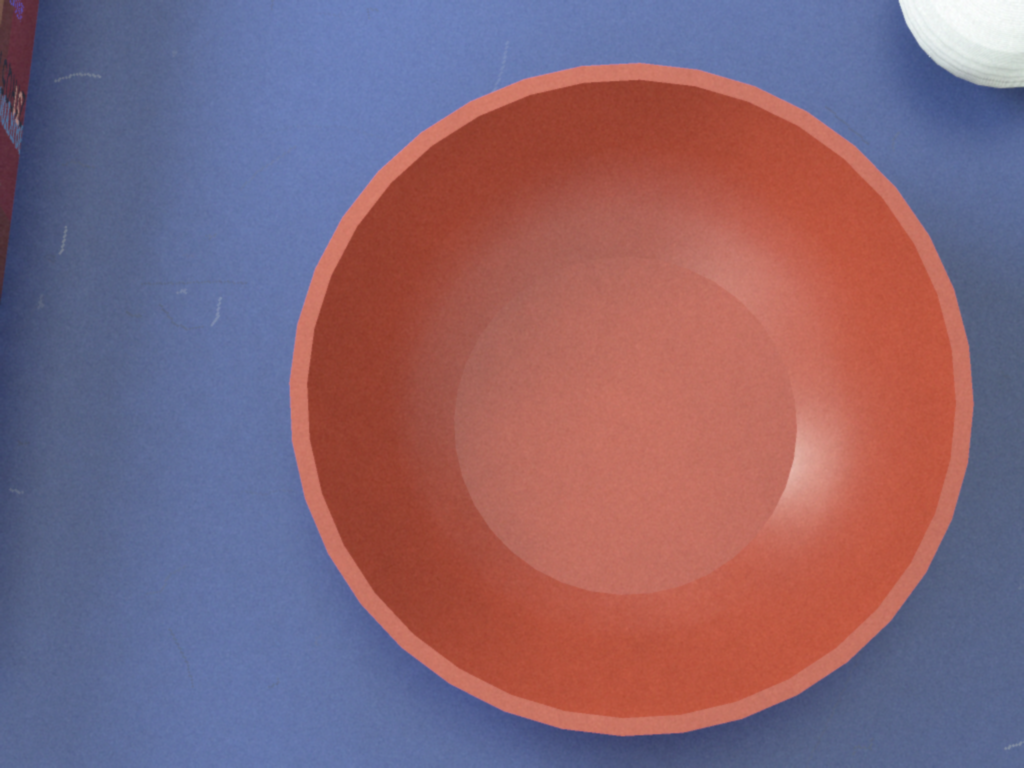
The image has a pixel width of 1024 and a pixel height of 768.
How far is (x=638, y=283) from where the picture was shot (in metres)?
0.625

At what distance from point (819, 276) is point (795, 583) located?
56 millimetres

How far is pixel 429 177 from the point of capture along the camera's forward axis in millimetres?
603

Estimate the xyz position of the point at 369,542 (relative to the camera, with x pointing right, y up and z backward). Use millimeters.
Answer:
(-25, -28, -595)

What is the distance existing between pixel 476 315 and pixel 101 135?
0.078 metres

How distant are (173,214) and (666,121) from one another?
0.094 metres

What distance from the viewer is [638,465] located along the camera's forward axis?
619 millimetres

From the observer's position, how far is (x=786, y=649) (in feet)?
1.944

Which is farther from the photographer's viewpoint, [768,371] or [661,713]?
[768,371]

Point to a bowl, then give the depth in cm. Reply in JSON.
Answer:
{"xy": [631, 399], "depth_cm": 62.1}

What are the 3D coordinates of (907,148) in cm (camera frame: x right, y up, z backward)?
(7.3, 4.4, -63.4)

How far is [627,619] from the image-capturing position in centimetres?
61.0

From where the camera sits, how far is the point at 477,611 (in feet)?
1.979

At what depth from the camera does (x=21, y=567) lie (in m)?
0.620

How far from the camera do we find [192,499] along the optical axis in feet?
2.040

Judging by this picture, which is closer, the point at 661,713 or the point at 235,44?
the point at 661,713

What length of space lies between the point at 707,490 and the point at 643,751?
0.048 m
